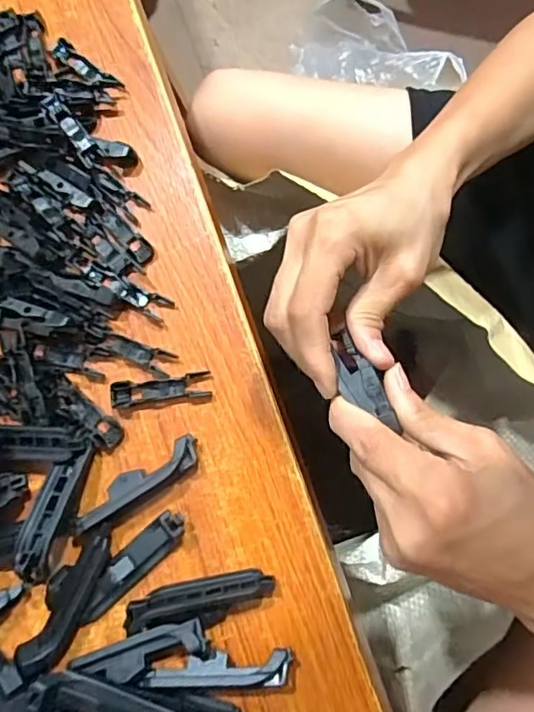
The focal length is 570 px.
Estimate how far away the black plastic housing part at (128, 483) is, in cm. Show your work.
Endpoints: (74, 530), (196, 445)
Physical span ≈ 7.8 cm
Span in the image = √((196 − 74)² + (530 − 445)²) = 149 px
Depth = focal length × physical span / span in the image = 570 × 7.8 / 149 = 29.8 cm
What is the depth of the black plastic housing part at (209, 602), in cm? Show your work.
Endpoints: (125, 619), (275, 588)
Physical span ≈ 7.7 cm
Span in the image = √((275 − 125)² + (619 − 588)²) = 153 px
Depth = focal length × physical span / span in the image = 570 × 7.7 / 153 = 28.7 cm
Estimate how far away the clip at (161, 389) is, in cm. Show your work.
Endpoints: (111, 401), (210, 389)
Physical span ≈ 5.5 cm
Span in the image = √((210 − 111)² + (401 − 389)²) = 100 px
Depth = focal length × physical span / span in the image = 570 × 5.5 / 100 = 31.4 cm
